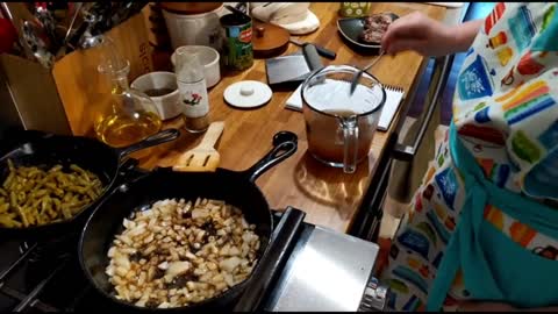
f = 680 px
**Could you tell me how far apart the spice jar at (x=192, y=91) and the glass measuring pitcher at (x=341, y=115) really are in mm?**
258 millimetres

**What's the physical length of the spice jar at (x=192, y=91) in mm?**
139 millimetres

**80 millimetres of clearance, enough for the spice jar at (x=192, y=91)?**
yes

**Let me know the depth of the spice jar at (x=192, y=91). Give it in mm.**
1152 millimetres

**i need the depth for the dark plate with meat at (x=365, y=30)
Give it in mm.**
1468 millimetres

**Can I get the width of the glass measuring pitcher in mm?**
174 millimetres

**Need depth of the glass measuring pitcher from the camera. Give it in mm.**
1103 millimetres

